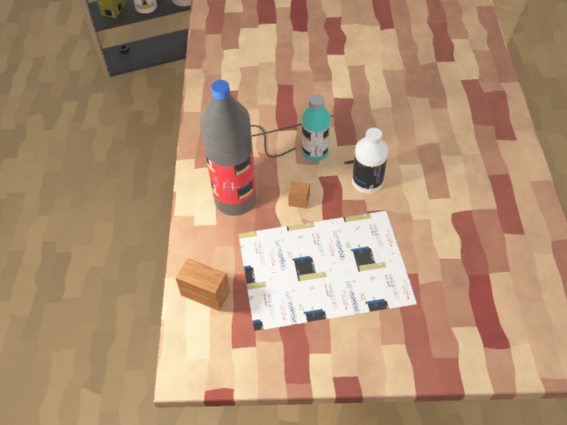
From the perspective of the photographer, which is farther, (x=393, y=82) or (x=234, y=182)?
(x=393, y=82)

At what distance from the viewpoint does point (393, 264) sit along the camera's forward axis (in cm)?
122.7

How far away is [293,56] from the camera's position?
1.57 meters

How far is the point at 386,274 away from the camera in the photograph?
3.984 feet

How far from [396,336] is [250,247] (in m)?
0.32

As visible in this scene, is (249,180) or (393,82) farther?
(393,82)

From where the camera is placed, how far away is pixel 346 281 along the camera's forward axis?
1208 millimetres

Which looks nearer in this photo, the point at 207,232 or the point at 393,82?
the point at 207,232

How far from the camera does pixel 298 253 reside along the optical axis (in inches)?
49.01

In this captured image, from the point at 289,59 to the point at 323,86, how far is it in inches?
4.88

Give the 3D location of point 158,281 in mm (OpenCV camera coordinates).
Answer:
(-399, 220, 2077)

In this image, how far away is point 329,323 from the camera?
1.16 metres

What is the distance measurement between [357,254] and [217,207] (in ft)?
0.96

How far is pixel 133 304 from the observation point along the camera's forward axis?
203.0 centimetres

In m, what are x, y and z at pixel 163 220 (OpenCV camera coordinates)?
(-0.411, 0.027, 2.215)

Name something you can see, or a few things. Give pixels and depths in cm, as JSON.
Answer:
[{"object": "block", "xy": [298, 194], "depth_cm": 128.0}, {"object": "bottle", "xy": [315, 129], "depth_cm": 129.7}]

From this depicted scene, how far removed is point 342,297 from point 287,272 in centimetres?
11.3

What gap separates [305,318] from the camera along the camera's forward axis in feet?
3.83
